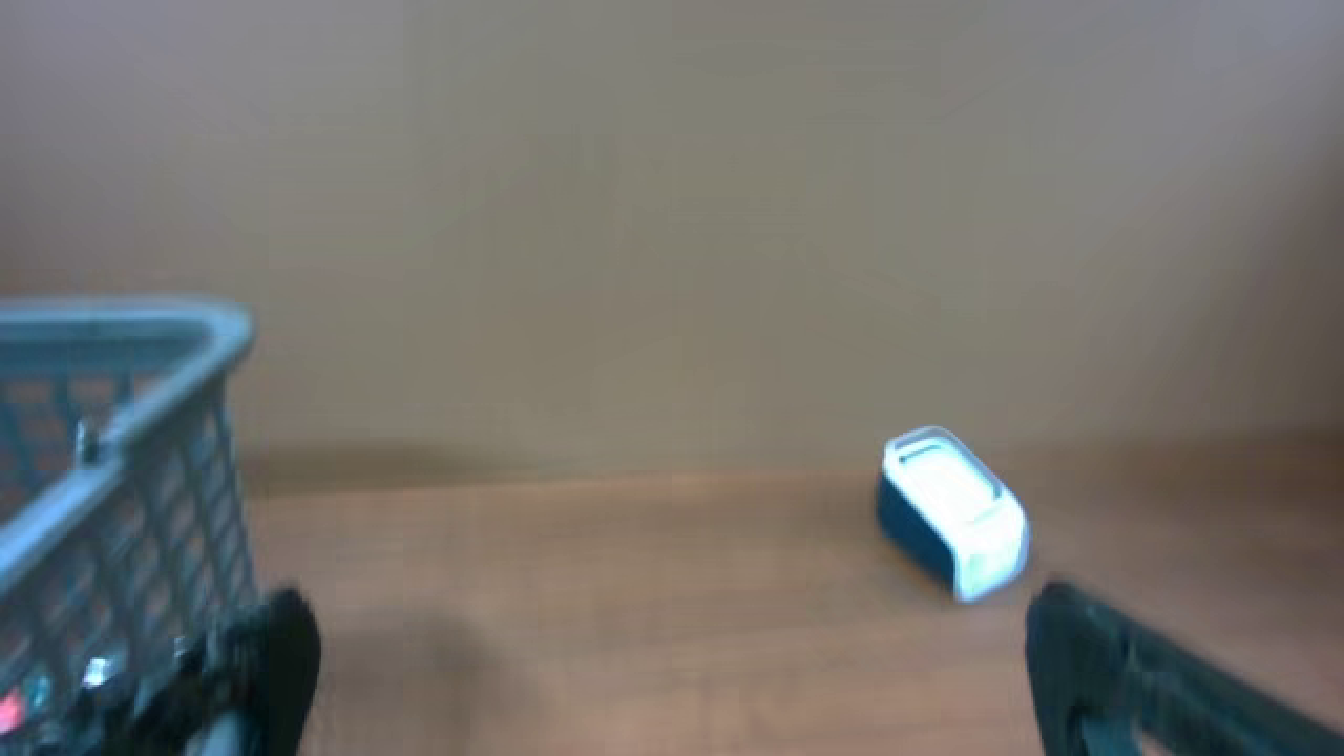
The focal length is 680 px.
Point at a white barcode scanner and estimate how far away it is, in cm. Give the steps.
Position in the image: (950, 511)
Endpoints: (885, 449), (1014, 578)
Span in the image = sqrt((1014 - 885)^2 + (578 - 449)^2) = 182 px
Physical span ≈ 15.5 cm
Depth = focal length * physical span / span in the image = 680 * 15.5 / 182 = 57.9 cm
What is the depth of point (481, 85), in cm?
56.8
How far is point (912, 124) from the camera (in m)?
0.620
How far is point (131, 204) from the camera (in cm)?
58.3
